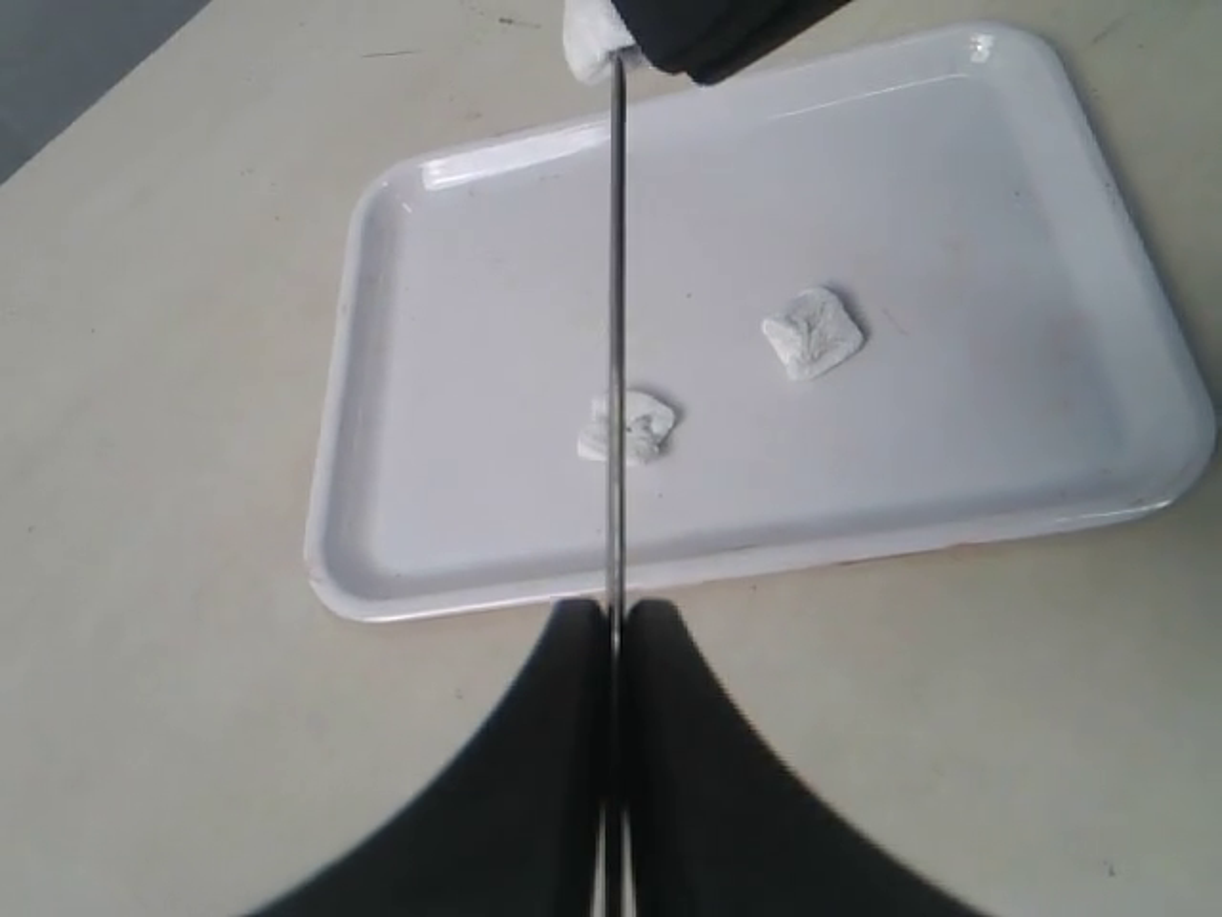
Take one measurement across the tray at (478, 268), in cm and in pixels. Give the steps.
True size ≈ 26.0 cm
Opposite edges: (328, 379), (1148, 258)
Size in pixels = √((1148 - 328)² + (379 - 258)²) = 829 px
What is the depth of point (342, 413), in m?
0.318
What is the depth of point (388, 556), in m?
0.295
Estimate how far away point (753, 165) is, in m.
0.336
